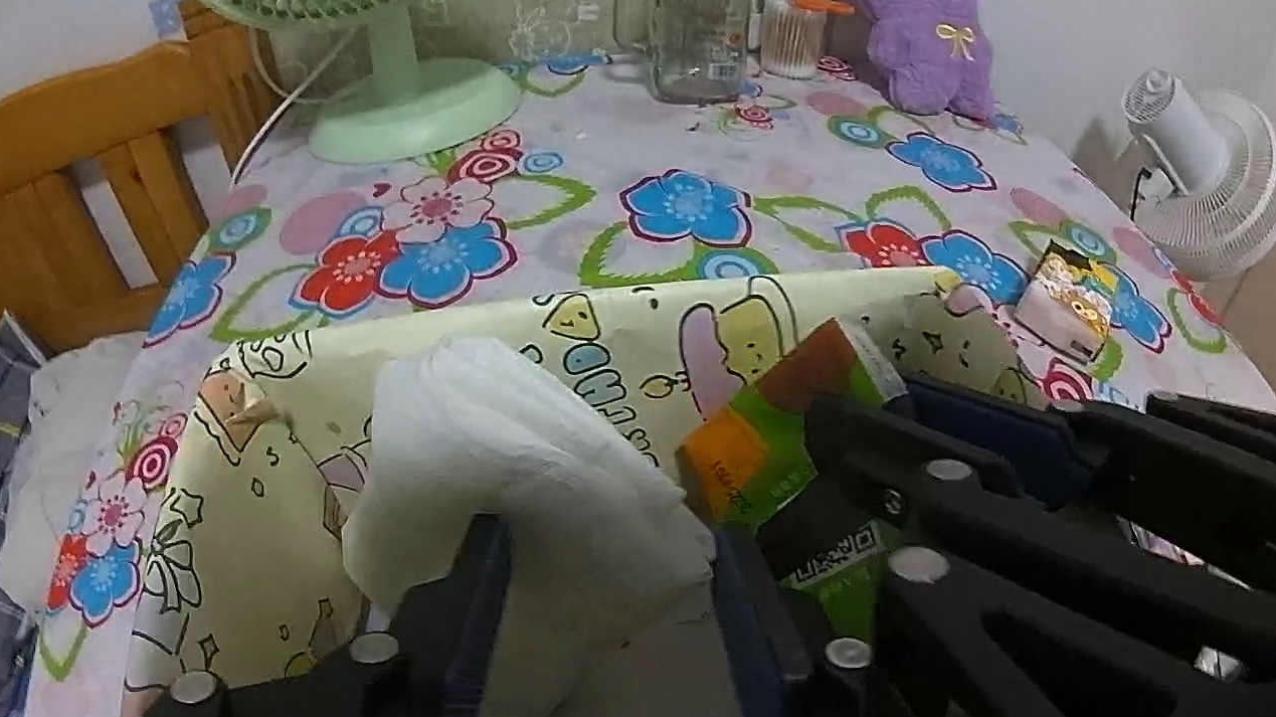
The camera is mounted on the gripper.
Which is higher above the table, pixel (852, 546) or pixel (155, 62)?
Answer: Pixel (155, 62)
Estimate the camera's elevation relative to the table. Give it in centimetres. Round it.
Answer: 18 cm
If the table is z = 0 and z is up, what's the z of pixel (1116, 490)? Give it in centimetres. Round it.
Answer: 10 cm
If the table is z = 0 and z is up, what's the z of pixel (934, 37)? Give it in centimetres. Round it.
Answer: 7 cm
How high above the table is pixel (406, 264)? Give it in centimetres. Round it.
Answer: 0 cm
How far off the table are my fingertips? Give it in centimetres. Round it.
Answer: 6 cm
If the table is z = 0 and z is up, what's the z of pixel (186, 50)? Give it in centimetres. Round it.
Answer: 10 cm
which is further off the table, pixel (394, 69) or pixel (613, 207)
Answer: Pixel (394, 69)
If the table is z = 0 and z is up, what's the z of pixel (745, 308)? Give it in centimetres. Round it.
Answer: 9 cm
